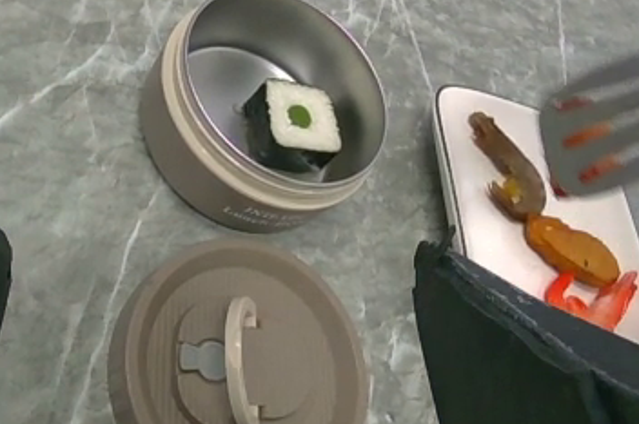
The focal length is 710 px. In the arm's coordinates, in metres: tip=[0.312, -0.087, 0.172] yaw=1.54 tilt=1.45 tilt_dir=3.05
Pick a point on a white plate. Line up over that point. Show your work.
White plate: at (487, 238)
Going straight down, the gripper lands at: (28, 408)
Offset right in the image ≈ 0.243 m
Offset up in the image ≈ 0.124 m
Image right, in the arm's axes = (cos(yaw), sin(yaw)) = (cos(1.54), sin(1.54)) = (0.031, 1.000)
Image up, in the arm's axes = (-sin(yaw), cos(yaw)) = (-1.000, 0.031)
Move = offset right × image right + offset up × image up = 0.243 × (0.031, 1.000) + 0.124 × (-1.000, 0.031) = (-0.116, 0.247) m
Target = tip + move = (0.312, -0.087) + (-0.116, 0.247) = (0.196, 0.160) m
Distance to move = √((-0.116)² + 0.247²) = 0.273 m
Lined up before the move (within 0.02 m)? 0.273 ≥ 0.02, so no
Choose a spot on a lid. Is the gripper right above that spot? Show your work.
Lid: at (236, 363)
Going straight down, the gripper lands at: (28, 408)
Offset right in the image ≈ 0.068 m
Offset up in the image ≈ 0.018 m
Image right, in the arm's axes = (cos(yaw), sin(yaw)) = (cos(1.54), sin(1.54)) = (0.031, 1.000)
Image up, in the arm's axes = (-sin(yaw), cos(yaw)) = (-1.000, 0.031)
Move = offset right × image right + offset up × image up = 0.068 × (0.031, 1.000) + 0.018 × (-1.000, 0.031) = (-0.016, 0.069) m
Target = tip + move = (0.312, -0.087) + (-0.016, 0.069) = (0.296, -0.018) m
Distance to move = √((-0.016)² + 0.069²) = 0.071 m
Lined up (within 0.02 m)? 0.071 ≥ 0.02, so no
